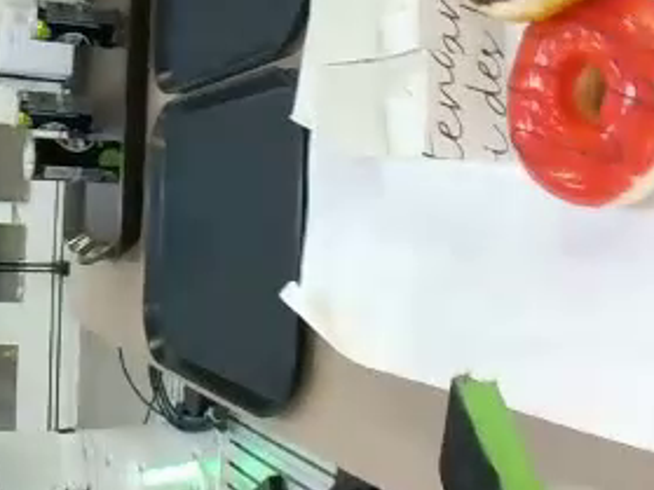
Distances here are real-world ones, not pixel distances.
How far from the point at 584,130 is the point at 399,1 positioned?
5.27 inches

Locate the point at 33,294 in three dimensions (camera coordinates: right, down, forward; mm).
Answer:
(-1170, 212, 3274)

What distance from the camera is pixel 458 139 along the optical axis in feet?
1.323

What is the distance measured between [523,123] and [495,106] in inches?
1.84

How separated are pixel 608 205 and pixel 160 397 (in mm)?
948

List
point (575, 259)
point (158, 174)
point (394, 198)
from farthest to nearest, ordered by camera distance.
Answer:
point (158, 174) → point (394, 198) → point (575, 259)

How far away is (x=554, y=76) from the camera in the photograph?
1.115 feet

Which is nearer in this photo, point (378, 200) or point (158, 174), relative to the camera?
point (378, 200)

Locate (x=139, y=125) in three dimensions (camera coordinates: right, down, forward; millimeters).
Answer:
(-213, -136, 946)

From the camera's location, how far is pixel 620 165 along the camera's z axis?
1.039ft

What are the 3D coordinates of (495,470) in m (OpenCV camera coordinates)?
(0.024, 0.031, 0.113)

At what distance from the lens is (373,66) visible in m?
0.444

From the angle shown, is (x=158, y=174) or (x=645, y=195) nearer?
(x=645, y=195)

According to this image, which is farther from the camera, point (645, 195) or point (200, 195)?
point (200, 195)

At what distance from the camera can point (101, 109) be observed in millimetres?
1084

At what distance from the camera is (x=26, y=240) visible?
3.263 metres

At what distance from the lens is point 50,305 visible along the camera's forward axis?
3307mm

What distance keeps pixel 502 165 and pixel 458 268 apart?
0.196ft

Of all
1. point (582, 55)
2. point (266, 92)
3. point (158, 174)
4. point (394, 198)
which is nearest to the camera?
point (582, 55)

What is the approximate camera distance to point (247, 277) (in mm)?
690

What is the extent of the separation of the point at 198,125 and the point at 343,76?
34.8 cm

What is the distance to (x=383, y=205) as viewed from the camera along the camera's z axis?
19.49 inches

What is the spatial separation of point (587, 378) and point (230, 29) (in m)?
0.483
